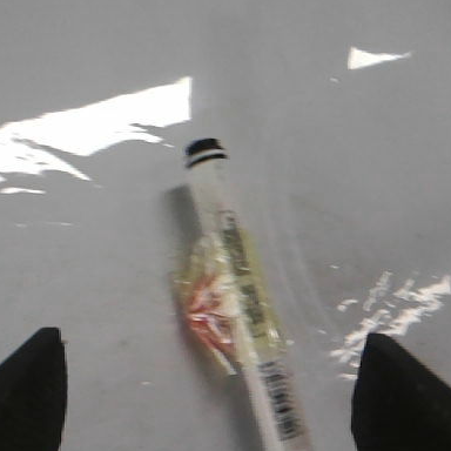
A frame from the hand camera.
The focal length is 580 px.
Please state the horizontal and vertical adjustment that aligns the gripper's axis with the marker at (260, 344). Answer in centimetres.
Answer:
right: 1.7, down: 3.5
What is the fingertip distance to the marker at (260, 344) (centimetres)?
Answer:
7.2
